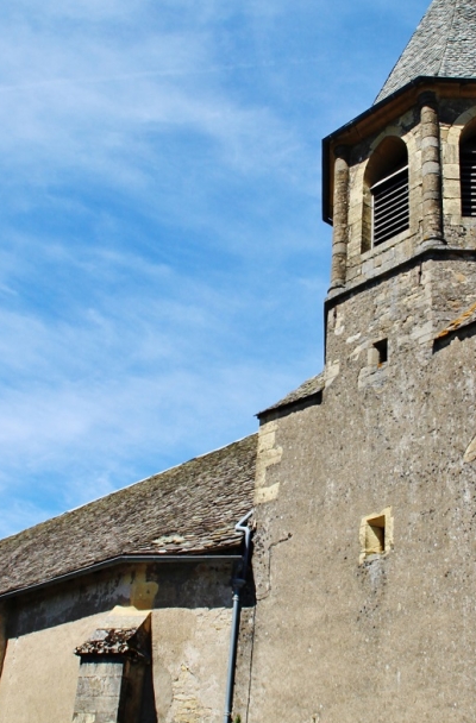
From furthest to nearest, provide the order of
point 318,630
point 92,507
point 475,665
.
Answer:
point 92,507 → point 318,630 → point 475,665

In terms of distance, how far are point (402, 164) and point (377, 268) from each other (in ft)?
6.20

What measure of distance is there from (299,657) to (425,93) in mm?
7470

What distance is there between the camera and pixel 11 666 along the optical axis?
15.6 meters

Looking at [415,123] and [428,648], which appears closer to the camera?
[428,648]

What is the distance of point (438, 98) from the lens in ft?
44.5

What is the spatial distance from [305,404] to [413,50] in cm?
600

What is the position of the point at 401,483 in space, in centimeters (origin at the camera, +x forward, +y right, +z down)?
(1131, 183, 136)

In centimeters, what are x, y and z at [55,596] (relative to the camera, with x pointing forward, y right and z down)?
(1532, -268, 347)

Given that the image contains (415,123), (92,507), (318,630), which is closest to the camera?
(318,630)

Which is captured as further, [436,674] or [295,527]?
[295,527]

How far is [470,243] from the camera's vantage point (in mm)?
12484

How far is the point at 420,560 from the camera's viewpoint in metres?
10.6

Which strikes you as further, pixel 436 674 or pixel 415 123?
pixel 415 123

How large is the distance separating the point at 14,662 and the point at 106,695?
3675 mm

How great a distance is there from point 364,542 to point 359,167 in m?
5.72

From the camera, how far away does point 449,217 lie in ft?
41.9

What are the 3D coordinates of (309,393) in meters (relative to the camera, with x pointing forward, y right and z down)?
(13.24, 0.94, 0.41)

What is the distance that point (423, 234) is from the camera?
12676 mm

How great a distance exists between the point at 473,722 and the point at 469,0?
11.3m

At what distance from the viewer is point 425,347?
11841mm

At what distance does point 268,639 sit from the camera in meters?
12.1

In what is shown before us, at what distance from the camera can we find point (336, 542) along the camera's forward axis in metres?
11.8
